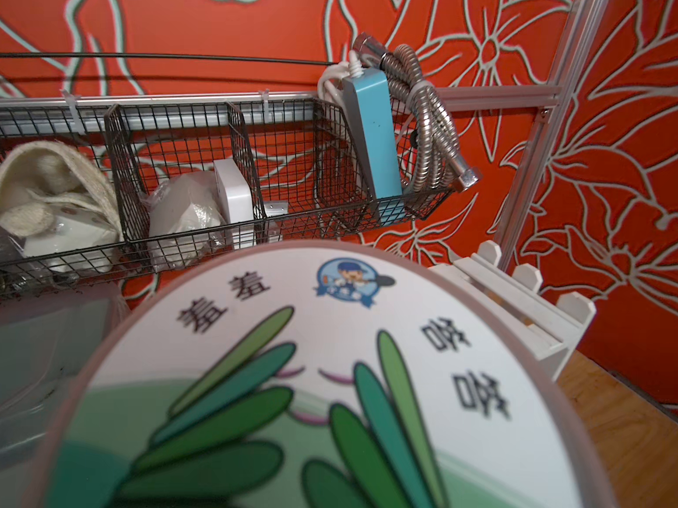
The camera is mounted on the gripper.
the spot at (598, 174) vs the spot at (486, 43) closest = the spot at (486, 43)
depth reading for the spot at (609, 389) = 524 mm
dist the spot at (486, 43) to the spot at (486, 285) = 430 mm
